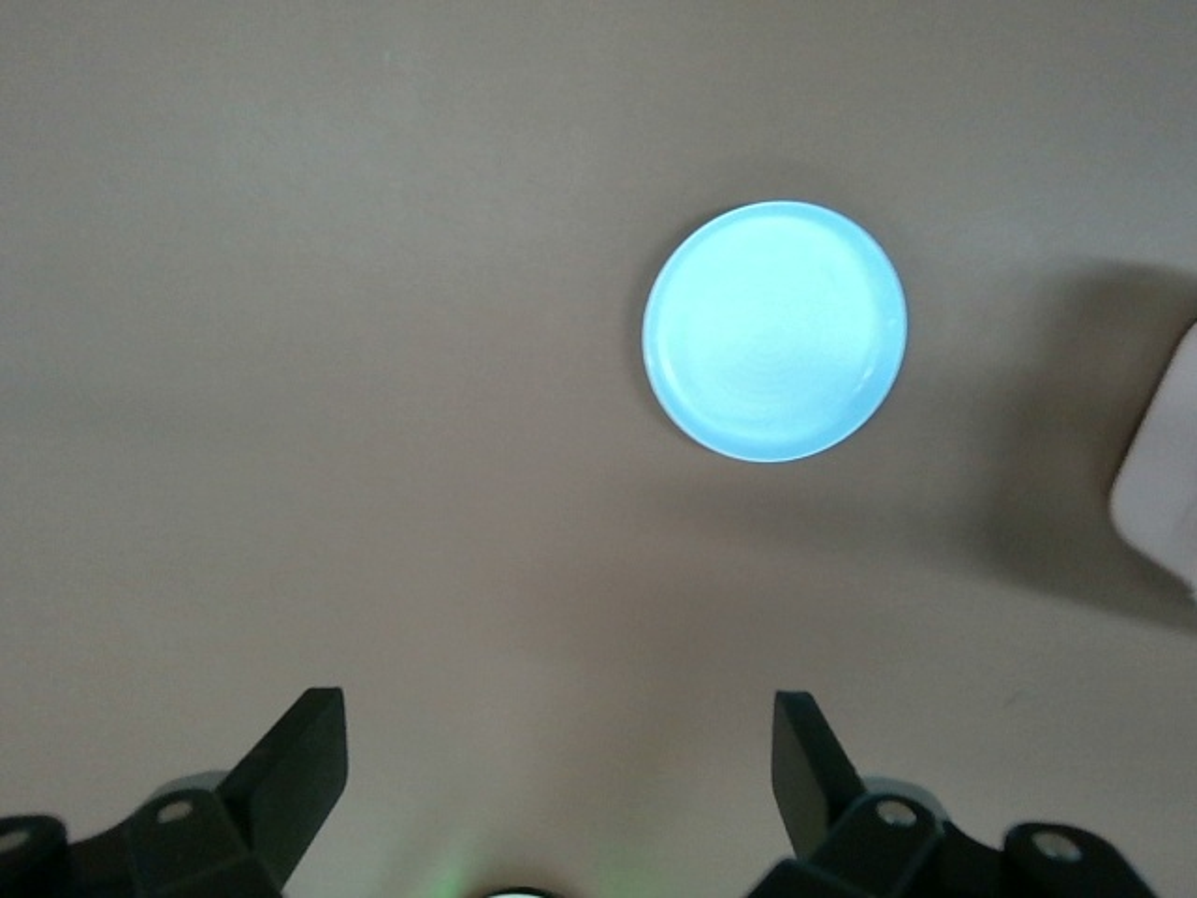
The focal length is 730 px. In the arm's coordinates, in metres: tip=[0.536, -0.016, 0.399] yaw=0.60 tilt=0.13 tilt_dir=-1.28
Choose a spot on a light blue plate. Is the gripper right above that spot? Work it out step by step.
Light blue plate: pixel (775, 317)
Spot straight below the gripper: (612, 424)
Offset right in the image ≈ 0.121 m
Offset up in the image ≈ 0.080 m
Image right, in the arm's axes = (cos(yaw), sin(yaw)) = (cos(0.60), sin(0.60)) = (0.825, 0.565)
Image up, in the arm's axes = (-sin(yaw), cos(yaw)) = (-0.565, 0.825)
Move = offset right · image right + offset up · image up = 0.121 · (0.825, 0.565) + 0.080 · (-0.565, 0.825) = (0.055, 0.134) m
New position = tip + move = (0.536, -0.016) + (0.055, 0.134) = (0.591, 0.118) m
Distance to move = √(0.055² + 0.134²) = 0.145 m
Lined up (within 0.02 m)? 0.145 ≥ 0.02, so no
